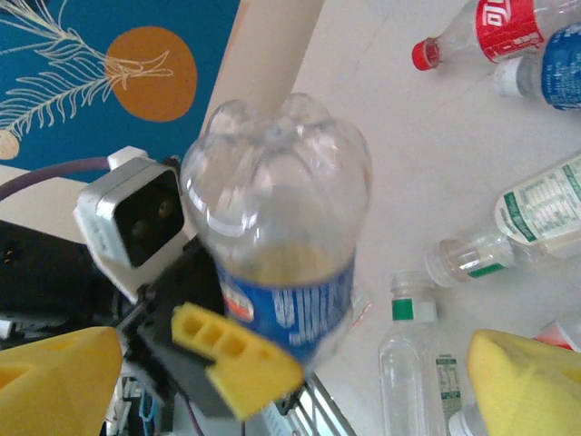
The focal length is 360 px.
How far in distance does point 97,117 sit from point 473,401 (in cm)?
67.6

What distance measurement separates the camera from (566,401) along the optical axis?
0.063 meters

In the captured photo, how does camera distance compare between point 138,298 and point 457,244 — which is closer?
point 138,298

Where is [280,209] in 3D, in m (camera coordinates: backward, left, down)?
(-0.108, 0.003, -0.003)

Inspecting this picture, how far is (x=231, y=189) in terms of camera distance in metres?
0.109

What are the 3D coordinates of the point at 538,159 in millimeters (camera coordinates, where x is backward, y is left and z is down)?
(-296, -209, -49)

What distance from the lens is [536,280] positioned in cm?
28.1

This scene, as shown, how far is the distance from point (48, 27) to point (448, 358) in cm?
70.3

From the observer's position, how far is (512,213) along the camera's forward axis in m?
0.246

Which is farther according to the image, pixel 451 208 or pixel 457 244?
pixel 451 208

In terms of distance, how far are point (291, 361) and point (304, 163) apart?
0.302 feet

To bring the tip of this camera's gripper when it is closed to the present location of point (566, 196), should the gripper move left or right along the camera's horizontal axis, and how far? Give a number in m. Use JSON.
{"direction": "right", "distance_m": 0.172}

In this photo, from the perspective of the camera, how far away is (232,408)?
158mm

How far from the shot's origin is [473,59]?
33.2cm

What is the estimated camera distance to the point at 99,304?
23.4 centimetres

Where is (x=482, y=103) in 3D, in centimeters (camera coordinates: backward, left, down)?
(-34.8, -19.1, -11.3)

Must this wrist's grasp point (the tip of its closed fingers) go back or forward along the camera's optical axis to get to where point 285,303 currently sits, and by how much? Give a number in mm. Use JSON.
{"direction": "forward", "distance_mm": 38}

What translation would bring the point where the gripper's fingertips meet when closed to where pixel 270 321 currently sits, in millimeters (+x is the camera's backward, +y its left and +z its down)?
(-47, 9, 7)

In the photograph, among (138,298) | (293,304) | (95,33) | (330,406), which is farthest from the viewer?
(95,33)

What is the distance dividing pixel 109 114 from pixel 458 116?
565 mm

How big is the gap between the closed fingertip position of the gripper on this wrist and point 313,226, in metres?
0.037

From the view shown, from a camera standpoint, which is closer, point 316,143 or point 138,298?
point 316,143

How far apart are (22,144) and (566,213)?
2.401ft

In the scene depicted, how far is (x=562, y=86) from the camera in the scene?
24.4 centimetres

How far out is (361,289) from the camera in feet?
1.429

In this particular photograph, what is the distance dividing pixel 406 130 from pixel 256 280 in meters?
0.358

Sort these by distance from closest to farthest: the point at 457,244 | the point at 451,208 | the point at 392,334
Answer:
1. the point at 457,244
2. the point at 392,334
3. the point at 451,208
